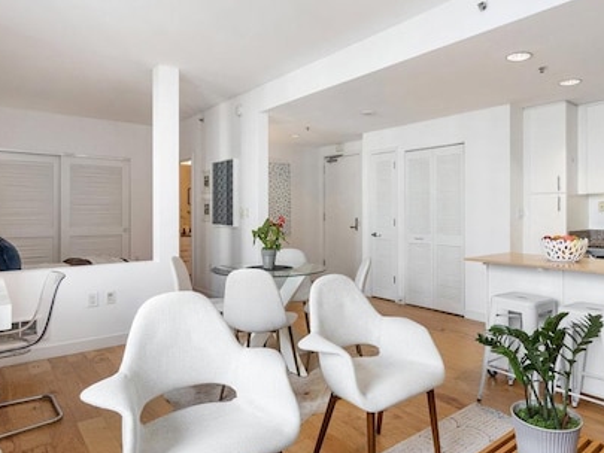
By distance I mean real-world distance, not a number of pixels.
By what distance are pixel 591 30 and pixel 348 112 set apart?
8.55 ft

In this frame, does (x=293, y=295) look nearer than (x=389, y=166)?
Yes

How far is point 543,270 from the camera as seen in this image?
284 cm

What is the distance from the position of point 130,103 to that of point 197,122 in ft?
2.69

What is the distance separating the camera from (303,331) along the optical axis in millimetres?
4475

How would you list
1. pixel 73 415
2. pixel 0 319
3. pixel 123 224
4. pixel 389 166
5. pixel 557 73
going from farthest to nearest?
pixel 123 224
pixel 389 166
pixel 557 73
pixel 73 415
pixel 0 319

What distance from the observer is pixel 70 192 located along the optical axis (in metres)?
6.69

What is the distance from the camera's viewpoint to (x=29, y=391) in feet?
10.7

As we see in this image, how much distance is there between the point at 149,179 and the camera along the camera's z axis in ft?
23.7

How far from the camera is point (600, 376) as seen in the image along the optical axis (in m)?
2.48

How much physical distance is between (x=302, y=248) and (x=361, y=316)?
5253 millimetres

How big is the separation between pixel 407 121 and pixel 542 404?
14.9 feet

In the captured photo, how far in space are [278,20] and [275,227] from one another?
1457mm

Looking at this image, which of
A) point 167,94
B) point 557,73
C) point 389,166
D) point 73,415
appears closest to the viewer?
point 73,415

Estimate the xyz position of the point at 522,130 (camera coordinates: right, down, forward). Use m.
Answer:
(2.31, -1.00, 4.67)

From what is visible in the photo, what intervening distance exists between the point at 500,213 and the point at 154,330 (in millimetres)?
3834

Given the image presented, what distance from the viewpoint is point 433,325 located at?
4623mm

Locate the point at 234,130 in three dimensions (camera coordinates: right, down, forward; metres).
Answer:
(-0.72, -1.07, 5.46)

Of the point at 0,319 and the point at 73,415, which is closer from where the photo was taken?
the point at 0,319

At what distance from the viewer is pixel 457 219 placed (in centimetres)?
506

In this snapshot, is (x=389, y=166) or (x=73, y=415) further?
(x=389, y=166)

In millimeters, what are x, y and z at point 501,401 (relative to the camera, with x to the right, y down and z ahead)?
(1247, 1092, 2690)

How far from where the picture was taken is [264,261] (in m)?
3.71
